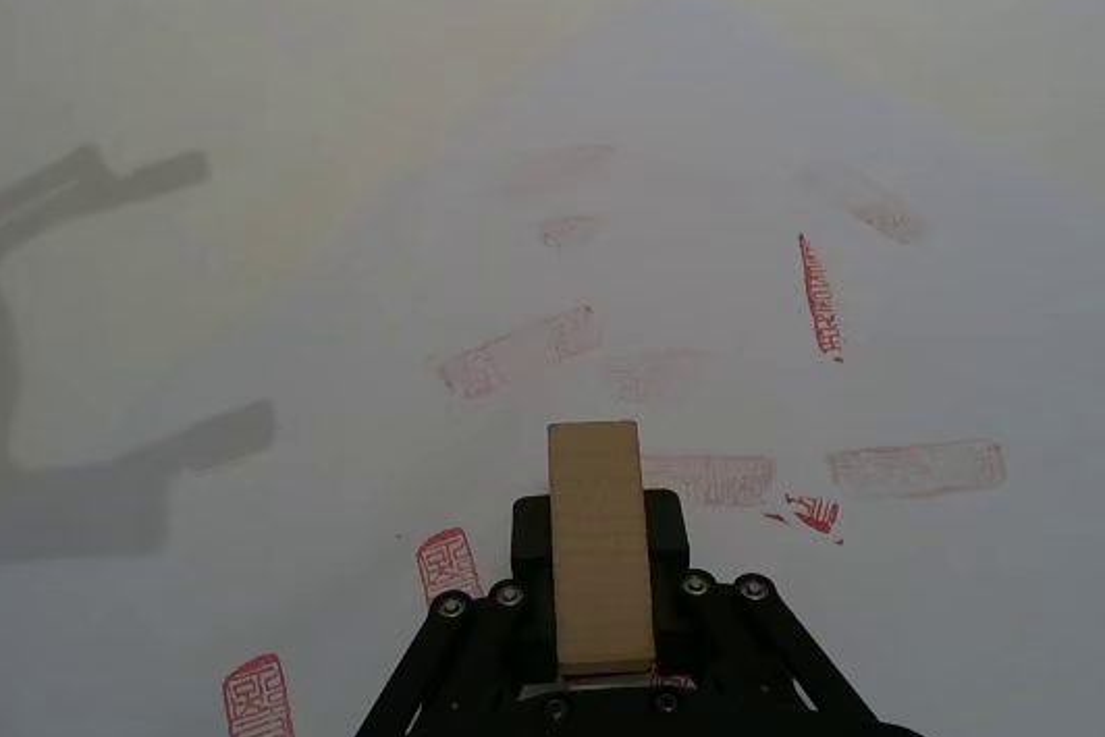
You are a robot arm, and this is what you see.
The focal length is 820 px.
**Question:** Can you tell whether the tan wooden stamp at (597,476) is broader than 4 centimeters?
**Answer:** No

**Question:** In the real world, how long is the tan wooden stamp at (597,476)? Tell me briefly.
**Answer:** Maybe 4.7 centimeters.

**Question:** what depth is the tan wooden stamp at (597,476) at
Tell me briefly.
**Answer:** Approximately 16.2 centimeters.

